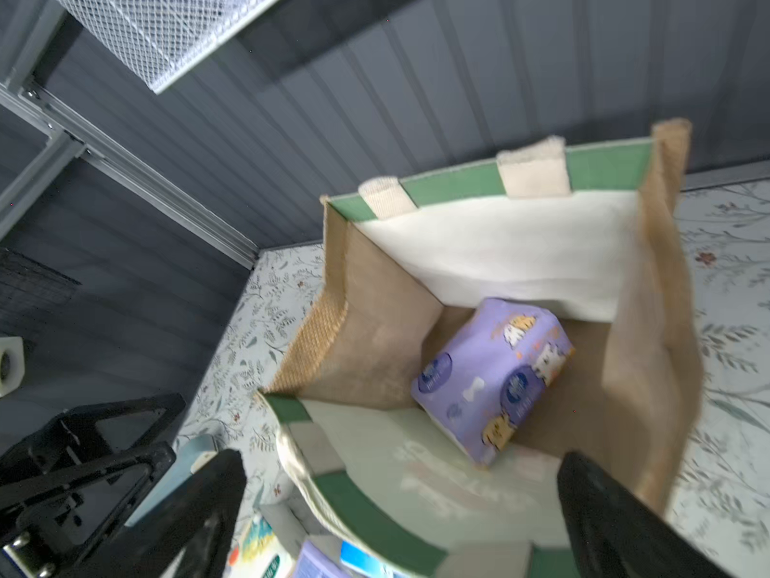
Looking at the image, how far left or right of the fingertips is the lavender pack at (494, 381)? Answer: Roughly 0.076 m to the right.
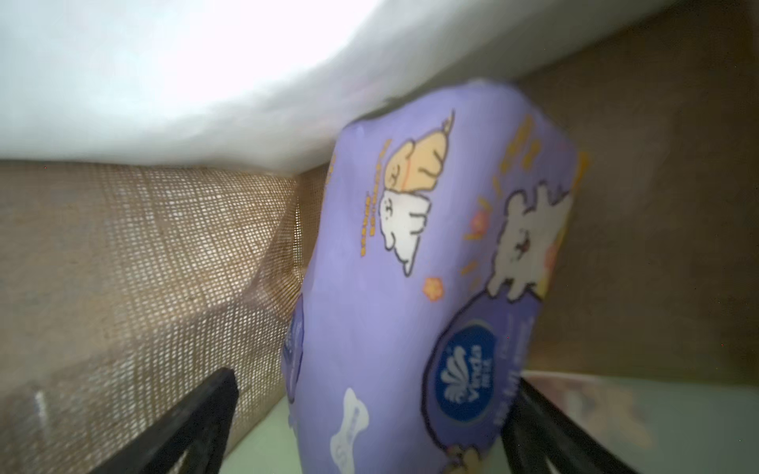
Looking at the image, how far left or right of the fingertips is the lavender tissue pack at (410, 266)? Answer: Roughly 0.010 m to the right.
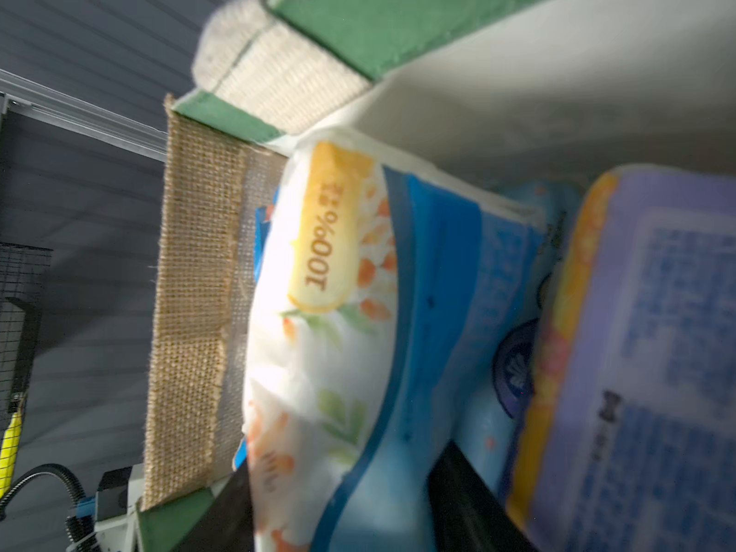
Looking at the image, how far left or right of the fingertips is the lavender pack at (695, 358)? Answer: Roughly 0.060 m to the right.
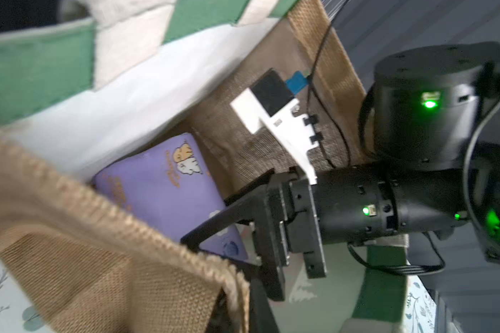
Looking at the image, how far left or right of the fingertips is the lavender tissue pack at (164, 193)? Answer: Roughly 0.067 m to the left.
